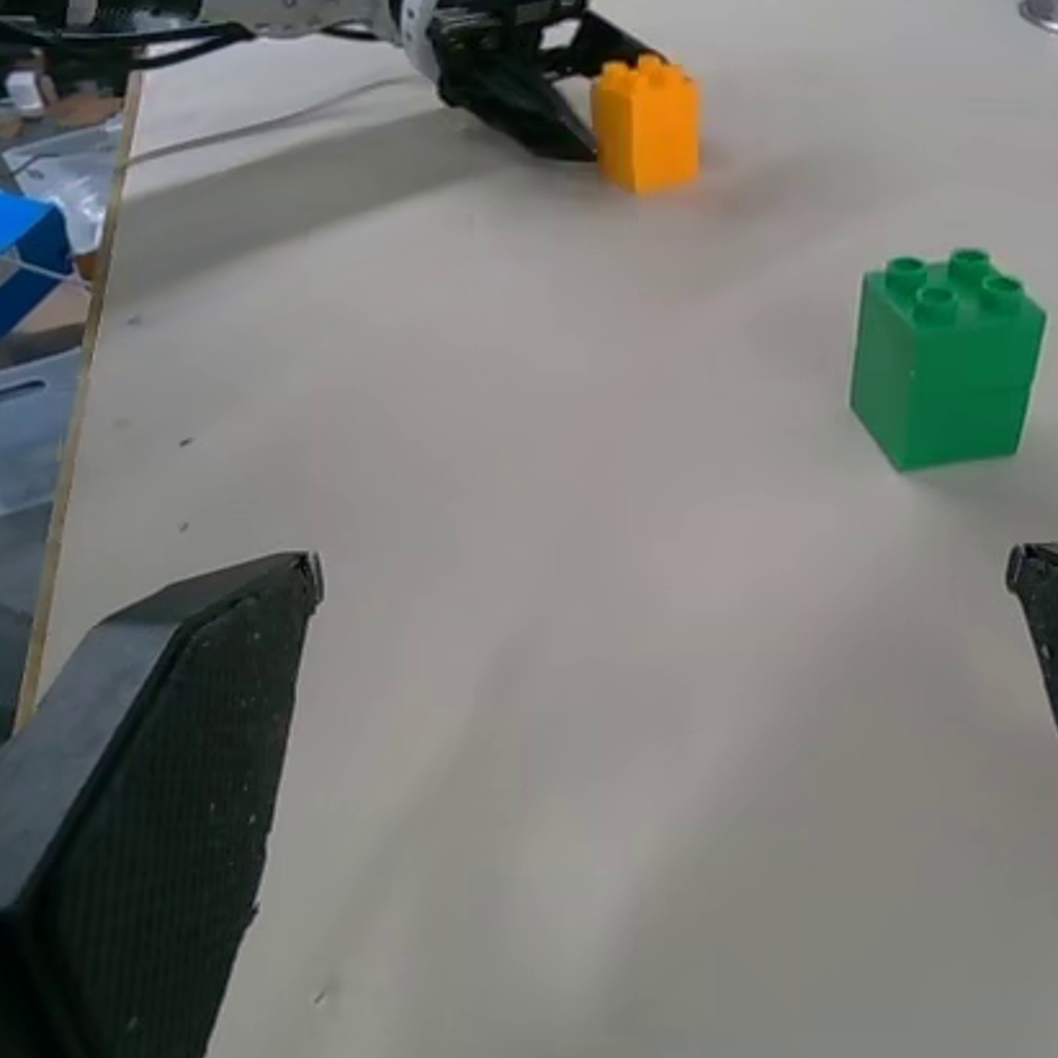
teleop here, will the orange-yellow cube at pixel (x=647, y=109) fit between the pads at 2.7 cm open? No.
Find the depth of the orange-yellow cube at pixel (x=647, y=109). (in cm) 38.3 cm.
